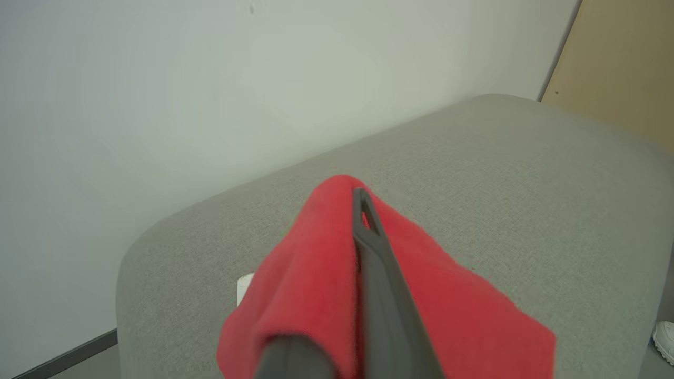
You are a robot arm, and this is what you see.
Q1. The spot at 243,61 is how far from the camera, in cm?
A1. 37.9 cm or so.

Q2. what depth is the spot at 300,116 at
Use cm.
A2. Its depth is about 48.5 cm.

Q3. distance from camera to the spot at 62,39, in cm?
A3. It's 26.7 cm away.

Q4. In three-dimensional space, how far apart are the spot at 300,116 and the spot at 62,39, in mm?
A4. That's roughly 324 mm.

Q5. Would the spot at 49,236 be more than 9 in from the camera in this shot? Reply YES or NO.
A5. YES

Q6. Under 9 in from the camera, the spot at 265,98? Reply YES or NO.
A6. NO

